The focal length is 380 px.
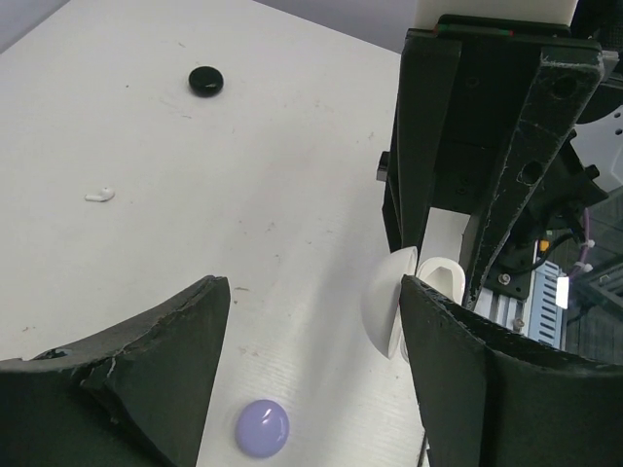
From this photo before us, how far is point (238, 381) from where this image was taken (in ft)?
1.253

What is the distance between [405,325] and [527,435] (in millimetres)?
76

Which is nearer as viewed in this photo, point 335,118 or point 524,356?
point 524,356

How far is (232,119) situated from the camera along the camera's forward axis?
1.760ft

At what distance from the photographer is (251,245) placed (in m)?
0.452

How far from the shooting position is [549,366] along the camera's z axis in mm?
62

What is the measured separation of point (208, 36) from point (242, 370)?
0.519 meters

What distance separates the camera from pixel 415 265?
0.539 feet

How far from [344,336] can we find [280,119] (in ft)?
1.041

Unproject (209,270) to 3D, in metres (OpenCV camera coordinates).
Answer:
(-0.116, 0.038, 0.432)

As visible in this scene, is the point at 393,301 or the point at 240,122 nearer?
the point at 393,301

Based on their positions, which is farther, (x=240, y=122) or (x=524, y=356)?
(x=240, y=122)

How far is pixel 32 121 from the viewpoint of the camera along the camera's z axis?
0.493 m

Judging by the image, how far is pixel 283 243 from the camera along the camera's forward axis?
18.06 inches

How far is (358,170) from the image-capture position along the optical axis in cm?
52.3

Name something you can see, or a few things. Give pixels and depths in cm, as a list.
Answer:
- lid (382, 306): 15.1 cm

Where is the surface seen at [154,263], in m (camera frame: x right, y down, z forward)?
(-0.177, 0.029, 0.427)
